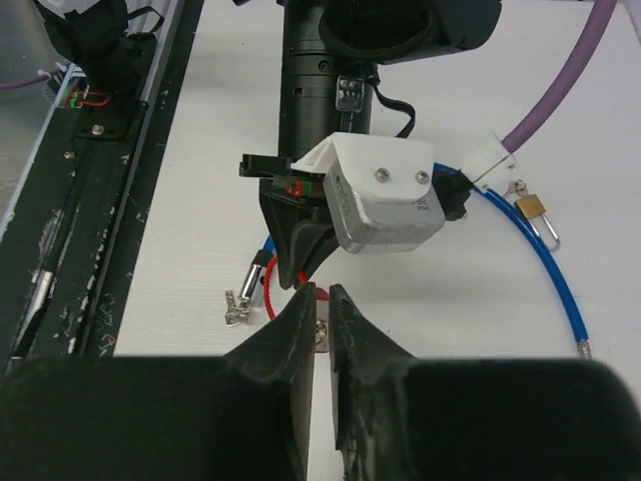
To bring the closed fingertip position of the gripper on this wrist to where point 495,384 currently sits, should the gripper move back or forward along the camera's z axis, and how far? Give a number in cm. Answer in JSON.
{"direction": "back", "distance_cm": 11.6}

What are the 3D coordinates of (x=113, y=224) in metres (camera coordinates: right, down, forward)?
(-0.256, -0.024, 0.473)

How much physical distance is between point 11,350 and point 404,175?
17.93 inches

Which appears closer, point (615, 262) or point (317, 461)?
point (317, 461)

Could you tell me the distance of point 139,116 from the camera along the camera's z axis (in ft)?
1.75

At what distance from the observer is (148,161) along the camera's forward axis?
51.4 centimetres

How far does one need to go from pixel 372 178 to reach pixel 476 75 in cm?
52.3

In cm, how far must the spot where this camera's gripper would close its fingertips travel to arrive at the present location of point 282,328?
4.8

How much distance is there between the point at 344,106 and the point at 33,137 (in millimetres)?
501

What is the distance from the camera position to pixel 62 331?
16.39 inches

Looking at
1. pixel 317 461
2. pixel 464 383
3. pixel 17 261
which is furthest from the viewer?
pixel 17 261

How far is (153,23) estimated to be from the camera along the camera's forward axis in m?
0.61

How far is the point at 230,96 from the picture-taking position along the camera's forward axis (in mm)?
554

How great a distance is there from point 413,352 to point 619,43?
767mm

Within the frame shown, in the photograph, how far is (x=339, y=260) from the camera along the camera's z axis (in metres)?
0.46

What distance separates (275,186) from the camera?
0.831 ft

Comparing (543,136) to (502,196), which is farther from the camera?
(543,136)

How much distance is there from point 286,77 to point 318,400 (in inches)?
12.01

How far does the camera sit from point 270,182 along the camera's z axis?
26.3cm

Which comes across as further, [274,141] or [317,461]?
[274,141]

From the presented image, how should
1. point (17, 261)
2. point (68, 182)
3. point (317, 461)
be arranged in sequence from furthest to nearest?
point (68, 182) > point (17, 261) > point (317, 461)

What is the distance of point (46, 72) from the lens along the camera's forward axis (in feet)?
1.83

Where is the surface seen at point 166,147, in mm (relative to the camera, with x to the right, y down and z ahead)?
(-208, -129, 517)

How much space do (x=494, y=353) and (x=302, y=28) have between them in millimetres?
366

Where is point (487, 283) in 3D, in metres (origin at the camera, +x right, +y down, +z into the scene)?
(0.187, 0.043, 0.447)

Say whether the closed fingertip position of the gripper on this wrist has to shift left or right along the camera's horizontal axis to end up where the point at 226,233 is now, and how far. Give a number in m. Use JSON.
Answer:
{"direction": "left", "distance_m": 0.115}

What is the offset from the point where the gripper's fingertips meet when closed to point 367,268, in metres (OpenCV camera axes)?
(0.050, 0.008, 0.302)
